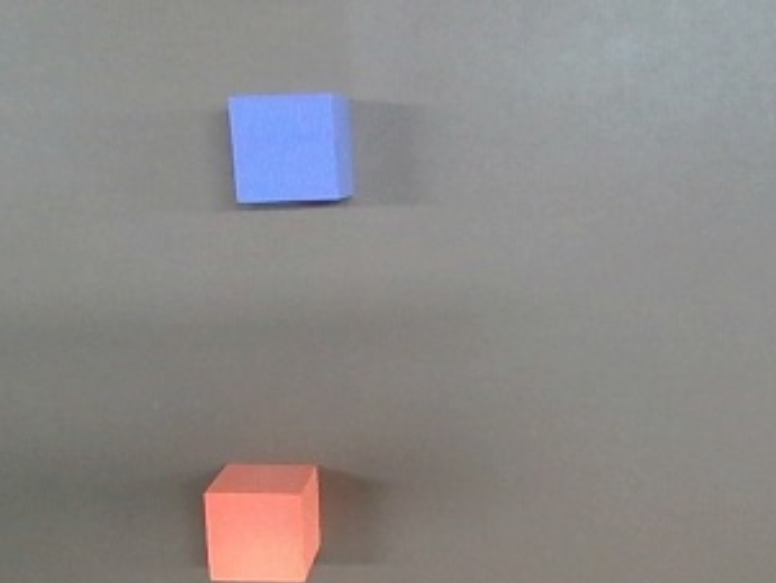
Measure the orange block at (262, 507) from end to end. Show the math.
Actual span ≈ 7.6 cm
Opposite edges: (262, 466), (262, 581)
Span in pixels = 581 - 466 = 115 px
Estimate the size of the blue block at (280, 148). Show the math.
Actual span ≈ 6.6 cm
Opposite edges: (233, 151), (349, 146)
Span in pixels = sqrt((349 - 233)^2 + (151 - 146)^2) = 116 px
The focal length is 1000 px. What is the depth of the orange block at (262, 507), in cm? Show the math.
Distance = focal length * actual span / span in pixels = 1000 * 7.6 / 115 = 66.1 cm
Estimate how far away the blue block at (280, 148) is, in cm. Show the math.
Distance = focal length * actual span / span in pixels = 1000 * 6.6 / 116 = 56.9 cm
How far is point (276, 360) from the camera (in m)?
0.664
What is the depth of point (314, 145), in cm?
57.2
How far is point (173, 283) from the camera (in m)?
0.652
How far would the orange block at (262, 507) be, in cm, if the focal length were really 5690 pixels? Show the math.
Distance = focal length * actual span / span in pixels = 5690 * 7.6 / 115 = 376.0 cm
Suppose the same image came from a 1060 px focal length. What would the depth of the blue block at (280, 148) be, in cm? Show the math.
Distance = focal length * actual span / span in pixels = 1060 * 6.6 / 116 = 60.3 cm
